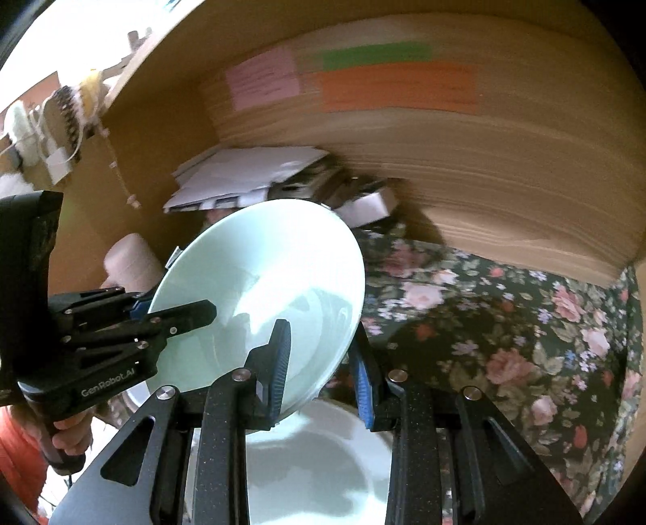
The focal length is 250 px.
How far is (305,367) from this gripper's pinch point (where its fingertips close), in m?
0.03

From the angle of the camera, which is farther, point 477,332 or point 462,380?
point 477,332

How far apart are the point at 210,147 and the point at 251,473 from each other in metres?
0.54

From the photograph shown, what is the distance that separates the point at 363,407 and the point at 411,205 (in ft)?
1.07

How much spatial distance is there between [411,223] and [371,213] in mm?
97

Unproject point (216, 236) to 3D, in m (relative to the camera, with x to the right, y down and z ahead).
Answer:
(-0.074, -0.024, 0.174)

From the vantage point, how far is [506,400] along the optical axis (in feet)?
0.54

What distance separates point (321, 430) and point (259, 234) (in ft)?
0.58

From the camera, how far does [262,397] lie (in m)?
0.07

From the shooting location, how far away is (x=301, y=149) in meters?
0.35

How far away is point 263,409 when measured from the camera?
6.9cm

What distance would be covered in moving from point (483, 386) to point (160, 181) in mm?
550

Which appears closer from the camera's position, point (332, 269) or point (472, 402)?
point (472, 402)

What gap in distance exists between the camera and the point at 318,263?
156mm

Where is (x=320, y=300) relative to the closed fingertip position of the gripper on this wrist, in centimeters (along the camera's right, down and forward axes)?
(0.1, -1.6, 2.7)

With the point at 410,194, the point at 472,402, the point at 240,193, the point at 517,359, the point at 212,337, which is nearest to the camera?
the point at 472,402

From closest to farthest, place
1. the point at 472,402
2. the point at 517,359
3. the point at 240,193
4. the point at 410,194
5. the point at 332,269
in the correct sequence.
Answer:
the point at 472,402, the point at 332,269, the point at 517,359, the point at 240,193, the point at 410,194

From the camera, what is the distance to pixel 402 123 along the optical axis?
26.7 cm

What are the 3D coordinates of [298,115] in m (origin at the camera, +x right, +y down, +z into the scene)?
(-0.027, -0.234, 0.331)

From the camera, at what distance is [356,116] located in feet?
0.96

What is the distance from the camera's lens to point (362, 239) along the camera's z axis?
0.999ft

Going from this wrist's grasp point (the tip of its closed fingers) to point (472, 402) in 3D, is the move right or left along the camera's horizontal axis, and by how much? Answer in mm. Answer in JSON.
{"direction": "right", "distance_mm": 50}

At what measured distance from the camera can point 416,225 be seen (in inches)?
14.16

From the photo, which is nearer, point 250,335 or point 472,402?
point 472,402

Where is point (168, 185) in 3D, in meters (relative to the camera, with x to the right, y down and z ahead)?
(-0.269, -0.148, 0.377)

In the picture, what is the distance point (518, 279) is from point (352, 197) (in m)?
0.27

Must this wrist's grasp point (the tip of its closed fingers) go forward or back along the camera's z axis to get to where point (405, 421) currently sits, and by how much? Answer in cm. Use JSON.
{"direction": "back", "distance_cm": 7.1}
